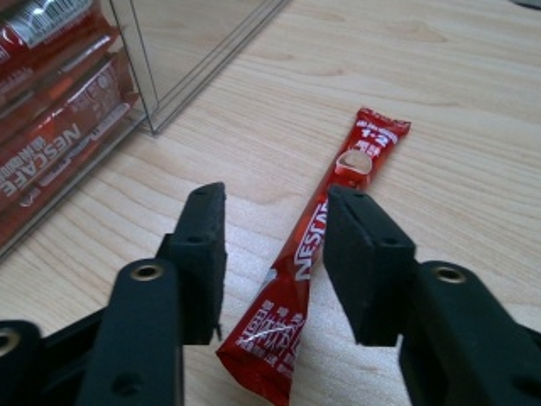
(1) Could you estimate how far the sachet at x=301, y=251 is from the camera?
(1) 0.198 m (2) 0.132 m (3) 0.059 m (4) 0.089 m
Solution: 2
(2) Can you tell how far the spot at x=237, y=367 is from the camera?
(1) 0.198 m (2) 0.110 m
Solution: 2
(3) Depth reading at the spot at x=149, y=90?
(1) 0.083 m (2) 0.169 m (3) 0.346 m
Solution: 2
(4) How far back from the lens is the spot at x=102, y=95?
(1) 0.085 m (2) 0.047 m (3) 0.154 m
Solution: 3
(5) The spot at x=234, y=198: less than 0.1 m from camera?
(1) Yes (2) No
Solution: 2
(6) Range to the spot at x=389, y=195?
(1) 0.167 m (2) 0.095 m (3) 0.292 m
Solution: 1
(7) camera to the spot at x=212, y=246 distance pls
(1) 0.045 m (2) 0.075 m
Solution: 2
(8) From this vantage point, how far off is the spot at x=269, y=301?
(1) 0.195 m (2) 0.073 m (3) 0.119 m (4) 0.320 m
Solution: 3
